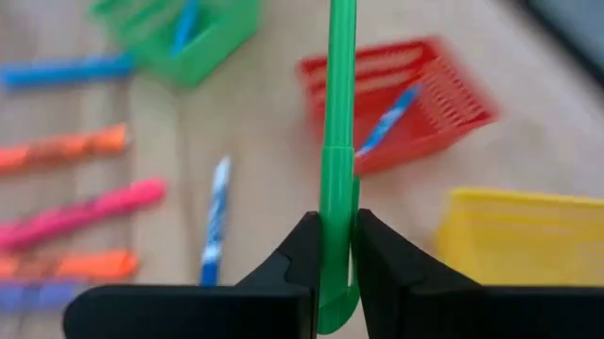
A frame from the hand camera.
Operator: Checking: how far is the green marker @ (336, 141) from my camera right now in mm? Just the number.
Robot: 100
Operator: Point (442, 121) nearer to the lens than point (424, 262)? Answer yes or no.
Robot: no
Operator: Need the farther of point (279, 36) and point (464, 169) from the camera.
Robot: point (279, 36)
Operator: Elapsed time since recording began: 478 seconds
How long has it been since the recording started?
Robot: It has been 478 seconds since the recording began.
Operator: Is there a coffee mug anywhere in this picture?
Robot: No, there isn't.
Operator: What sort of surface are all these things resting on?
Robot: A light beige tabletop
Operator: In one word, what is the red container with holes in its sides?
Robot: Basket
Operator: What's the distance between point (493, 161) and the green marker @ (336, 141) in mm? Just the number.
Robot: 272
